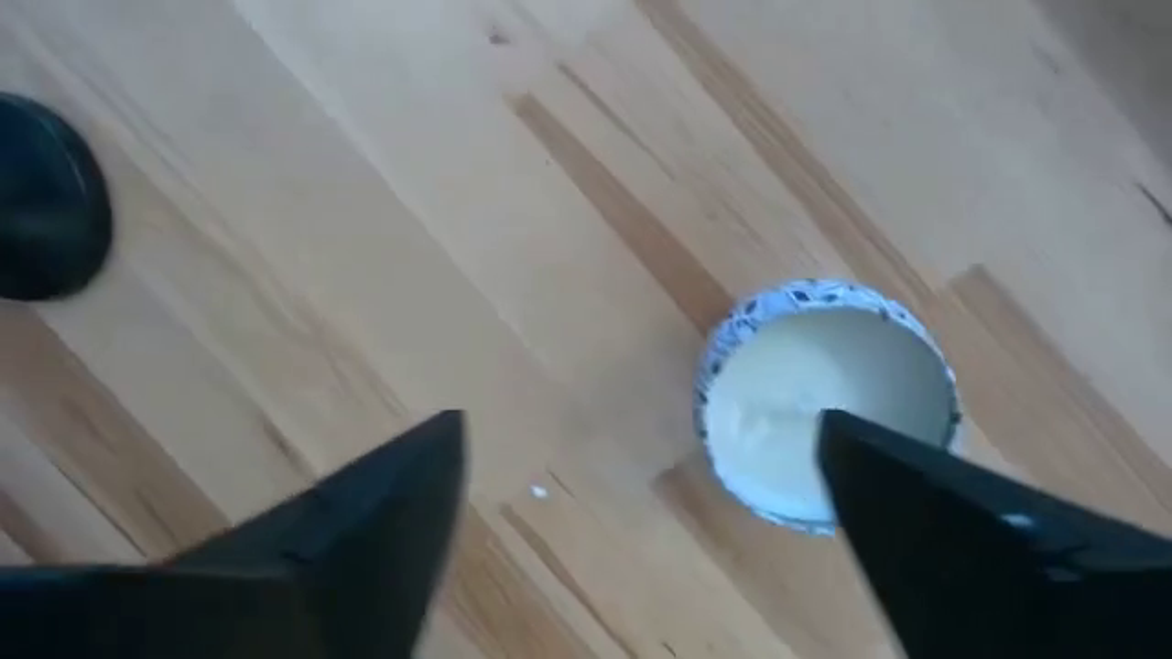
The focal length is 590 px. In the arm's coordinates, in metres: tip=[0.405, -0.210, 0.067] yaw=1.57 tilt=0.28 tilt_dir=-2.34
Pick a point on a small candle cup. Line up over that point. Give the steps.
Small candle cup: pixel (777, 407)
Going straight down, the gripper lands at: (681, 354)
Error right in the picture ≈ 0.026 m
Error up in the picture ≈ -0.007 m
Picture right, in the arm's axes = (cos(yaw), sin(yaw)) = (cos(1.57), sin(1.57)) = (0.001, 1.000)
Picture up, in the arm's axes = (-sin(yaw), cos(yaw)) = (-1.000, 0.001)
Move = error right × picture right + error up × picture up = 0.026 × (0.001, 1.000) + (-0.007) × (-1.000, 0.001) = (0.007, 0.026) m
Goal = tip + move = (0.405, -0.210) + (0.007, 0.026) = (0.412, -0.184) m
Length of the move = √(0.007² + 0.026²) = 0.027 m
Lined up already (within 0.02 m)? 0.027 ≥ 0.02, so no
